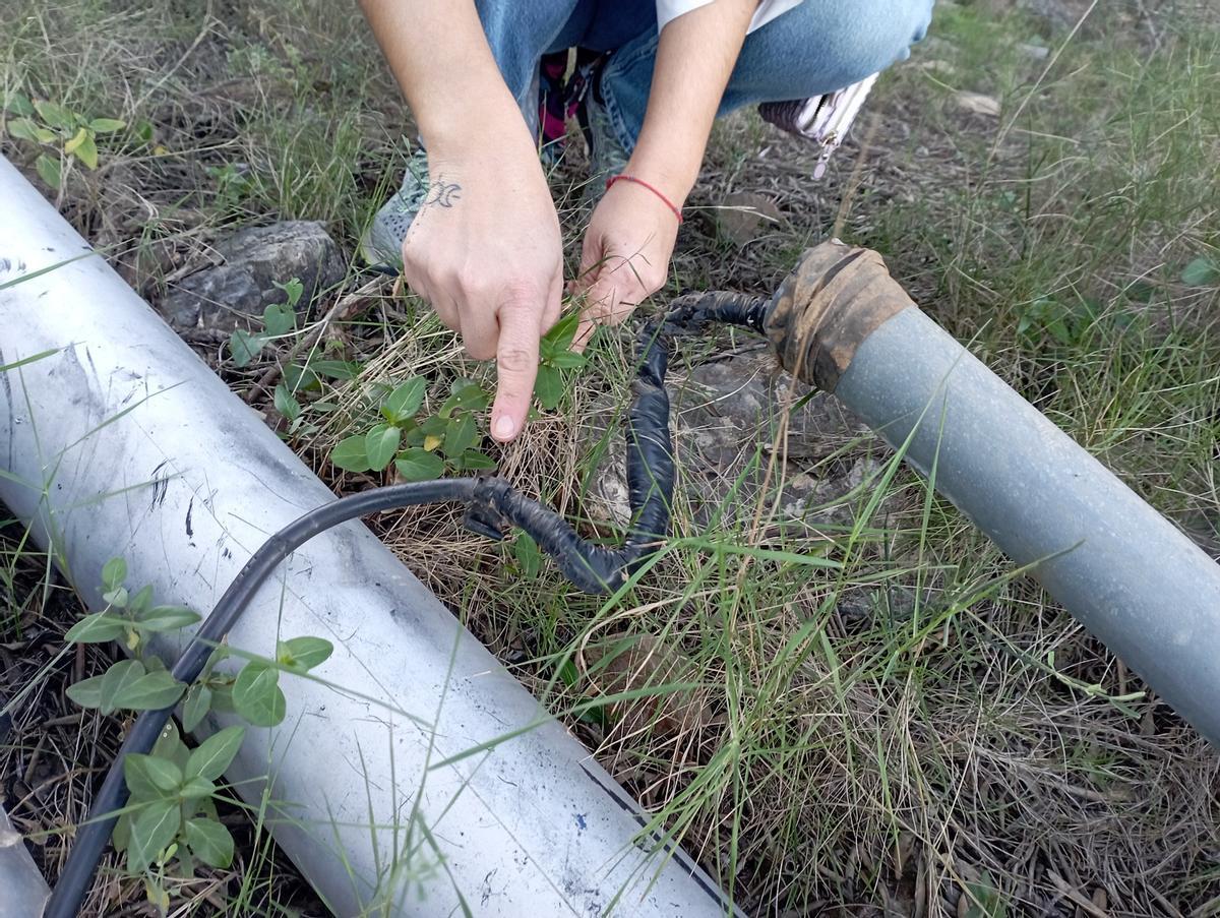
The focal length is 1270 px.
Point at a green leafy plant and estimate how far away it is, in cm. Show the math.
Position in the image: (171, 763)
Endpoints: (120, 558), (166, 907)
Span in pixels = sqrt((166 - 120)^2 + (907 - 558)^2) = 352 px
Actual span: about 17.4 cm
Depth = focal length * actual span / span in pixels = 1270 * 17.4 / 352 = 62.8 cm
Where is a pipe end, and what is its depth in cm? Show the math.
Position in the image: (830, 310)
Endpoints: (785, 369), (874, 251)
Span in pixels = sqrt((874 - 785)^2 + (369 - 251)^2) = 148 px
Actual span: about 8.4 cm
Depth = focal length * actual span / span in pixels = 1270 * 8.4 / 148 = 72.1 cm
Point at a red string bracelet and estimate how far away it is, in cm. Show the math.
Position in the image: (649, 188)
Endpoints: (610, 176), (681, 210)
Span in pixels = sqrt((681 - 610)^2 + (210 - 176)^2) = 79 px
Actual span: about 5.1 cm
Depth = focal length * actual span / span in pixels = 1270 * 5.1 / 79 = 82.0 cm
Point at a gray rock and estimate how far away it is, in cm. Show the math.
Position in the image: (733, 441)
Endpoints: (602, 463), (860, 426)
Span in pixels = sqrt((860 - 602)^2 + (463 - 426)^2) = 261 px
Actual span: about 18.4 cm
Depth = focal length * actual span / span in pixels = 1270 * 18.4 / 261 = 89.5 cm
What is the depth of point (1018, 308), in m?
0.948
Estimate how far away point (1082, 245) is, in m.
0.978
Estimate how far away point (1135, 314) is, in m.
0.933
